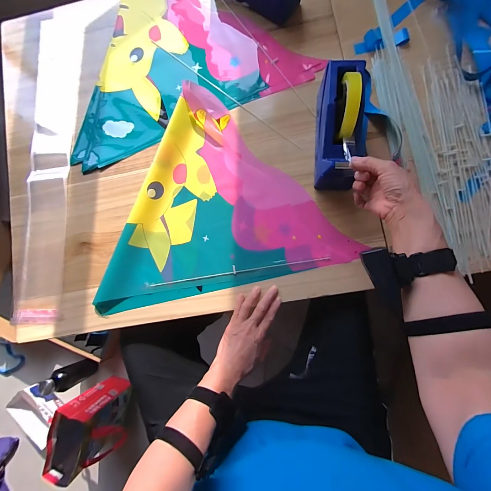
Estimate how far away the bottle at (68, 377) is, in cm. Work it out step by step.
Endpoints: (38, 392), (98, 362)
Real span ≈ 23.3 cm
Span in pixels = √((98 − 38)² + (392 − 362)²) = 67 px
Focal length ≈ 270 px
Depth = focal length × real span ÷ span in pixels = 270 × 23.3 ÷ 67 = 93.9 cm
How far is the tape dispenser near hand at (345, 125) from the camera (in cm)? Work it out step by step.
Endpoints: (344, 60), (339, 191)
Real span ≈ 23.4 cm
Span in pixels = √((344 − 339)² + (191 − 60)²) = 131 px
Depth = focal length × real span ÷ span in pixels = 270 × 23.4 ÷ 131 = 48.2 cm
